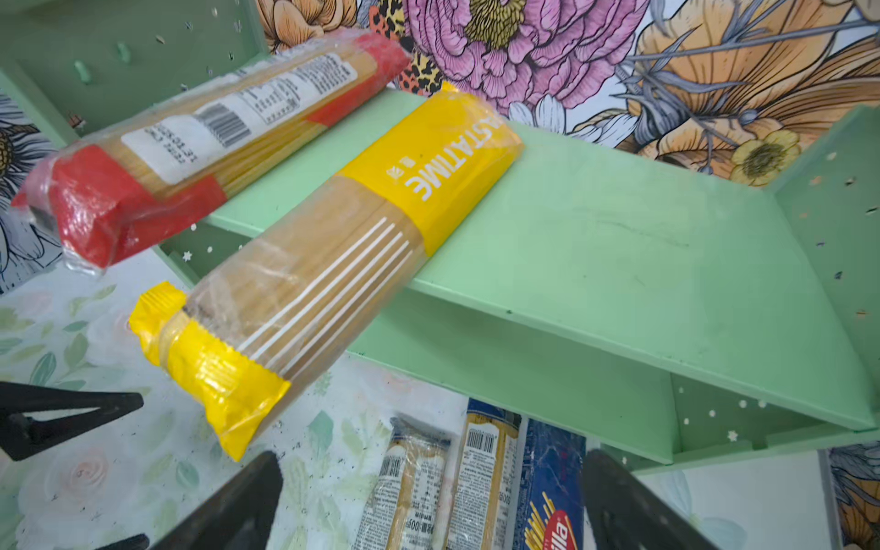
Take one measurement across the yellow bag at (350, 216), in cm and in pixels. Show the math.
Physical span ≈ 25.3 cm
Endpoints: (184, 389), (468, 95)
Span in the image = √((468 - 184)² + (389 - 95)²) = 409 px
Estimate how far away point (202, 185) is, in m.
0.18
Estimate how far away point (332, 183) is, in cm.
17.3
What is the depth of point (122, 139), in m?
0.17
